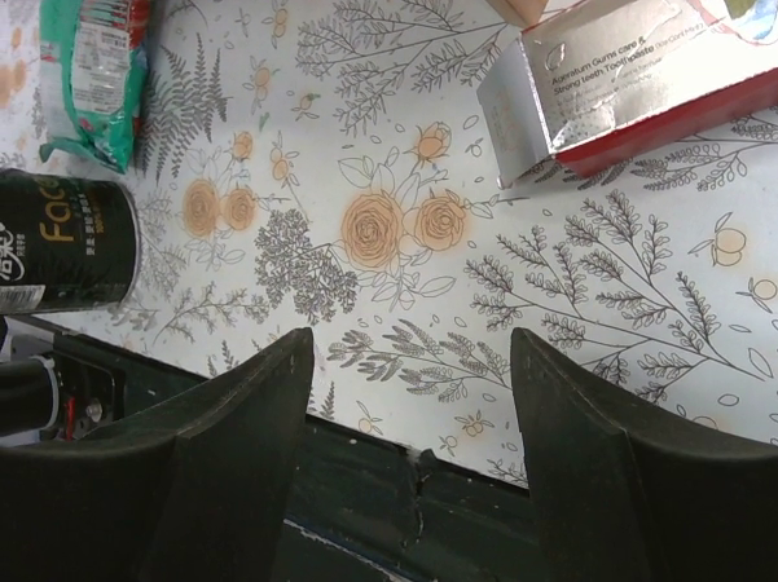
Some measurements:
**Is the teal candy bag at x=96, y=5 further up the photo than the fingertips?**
Yes.

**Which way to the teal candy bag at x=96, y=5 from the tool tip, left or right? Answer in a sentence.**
To reach the teal candy bag, the hand has to go left.

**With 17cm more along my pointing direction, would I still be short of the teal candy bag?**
Yes.

